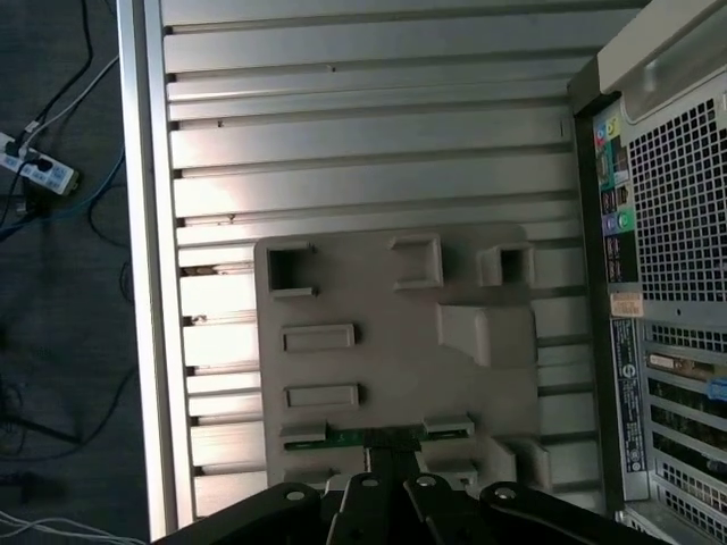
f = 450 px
range to the grey holder plate at column 398, row 363 (millimeters): 353
straight-line distance pixel column 662, row 304 to the grey holder plate at column 398, row 363 (millimeters): 185
which nearer pixel column 444, row 511 or pixel column 657, row 59: pixel column 444, row 511
range pixel column 703, row 300 to pixel column 444, row 511 (millimeters): 241
estimated depth of pixel column 94, row 366 (millimeters): 1167
depth order pixel column 703, row 300 vs pixel column 197, row 209 - farther: pixel column 197, row 209
straight-line distance pixel column 94, row 366 to pixel column 319, row 256 (millimeters): 1077
distance pixel column 657, row 59 to pixel column 197, row 209 (millimeters): 335
